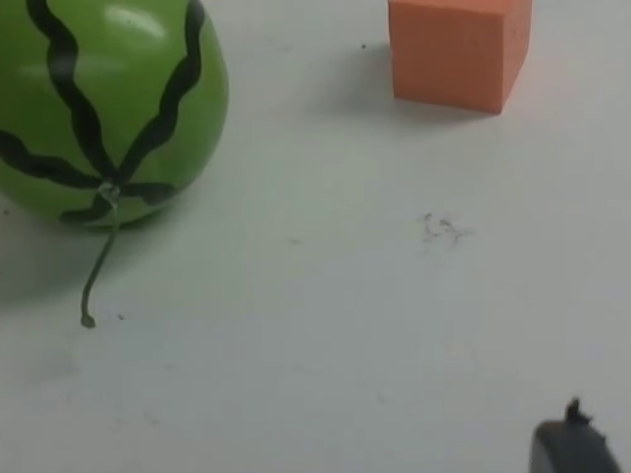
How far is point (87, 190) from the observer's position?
28.7 centimetres

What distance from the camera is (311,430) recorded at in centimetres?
26.1

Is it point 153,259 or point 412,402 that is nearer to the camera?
point 412,402

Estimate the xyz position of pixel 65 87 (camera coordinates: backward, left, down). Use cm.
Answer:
(-27.2, 6.0, -3.6)

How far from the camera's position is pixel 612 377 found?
0.854ft

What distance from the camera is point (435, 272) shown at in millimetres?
290

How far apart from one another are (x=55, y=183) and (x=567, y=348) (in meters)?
0.131

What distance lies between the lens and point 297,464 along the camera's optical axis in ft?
0.836

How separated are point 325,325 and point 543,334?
52 mm

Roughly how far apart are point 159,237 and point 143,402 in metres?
0.057

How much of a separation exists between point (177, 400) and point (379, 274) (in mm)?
61

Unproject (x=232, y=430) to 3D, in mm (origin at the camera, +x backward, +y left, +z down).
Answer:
(-264, 19, 45)

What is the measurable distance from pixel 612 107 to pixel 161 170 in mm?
129

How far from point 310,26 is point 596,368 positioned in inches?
6.44

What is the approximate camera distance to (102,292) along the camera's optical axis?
0.302 meters

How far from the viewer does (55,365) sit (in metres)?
0.285

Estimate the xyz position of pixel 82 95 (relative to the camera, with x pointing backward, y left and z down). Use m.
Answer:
(-0.273, 0.057, -0.034)

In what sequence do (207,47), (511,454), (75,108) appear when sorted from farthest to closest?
(207,47)
(75,108)
(511,454)

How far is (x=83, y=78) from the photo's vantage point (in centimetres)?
27.2

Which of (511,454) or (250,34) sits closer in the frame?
(511,454)

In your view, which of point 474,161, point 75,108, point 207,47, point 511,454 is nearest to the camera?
point 511,454

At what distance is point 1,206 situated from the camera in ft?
1.094

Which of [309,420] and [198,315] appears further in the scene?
[198,315]
